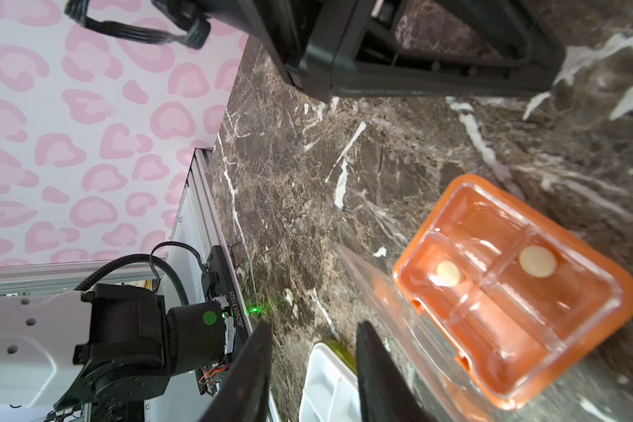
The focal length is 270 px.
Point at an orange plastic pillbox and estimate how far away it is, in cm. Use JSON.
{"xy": [524, 306], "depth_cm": 10.6}
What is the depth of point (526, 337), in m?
0.105
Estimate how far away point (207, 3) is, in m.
0.095
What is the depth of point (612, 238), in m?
0.099
